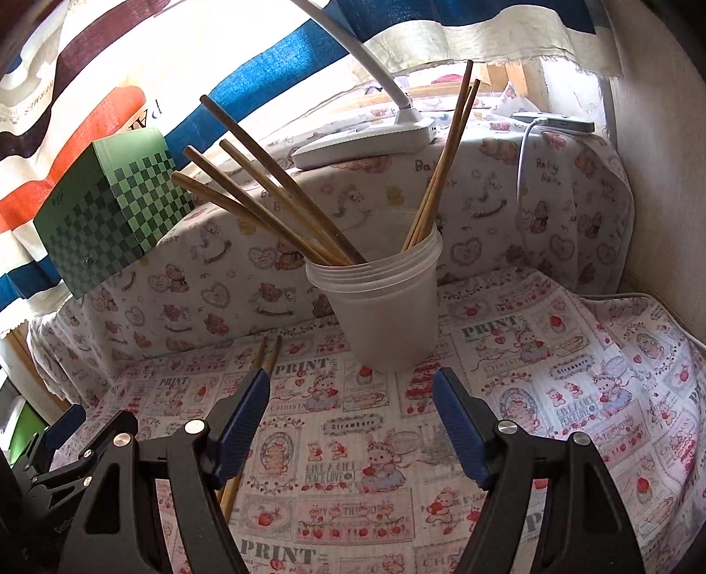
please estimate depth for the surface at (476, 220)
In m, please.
I'd say 0.240m.
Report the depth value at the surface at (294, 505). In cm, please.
It's 13.4cm away.
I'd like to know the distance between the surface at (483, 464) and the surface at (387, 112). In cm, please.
Approximately 34.5cm.
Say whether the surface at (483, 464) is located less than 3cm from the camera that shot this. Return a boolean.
false
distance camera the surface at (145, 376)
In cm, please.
28.7cm from the camera.
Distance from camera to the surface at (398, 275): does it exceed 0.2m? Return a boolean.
false
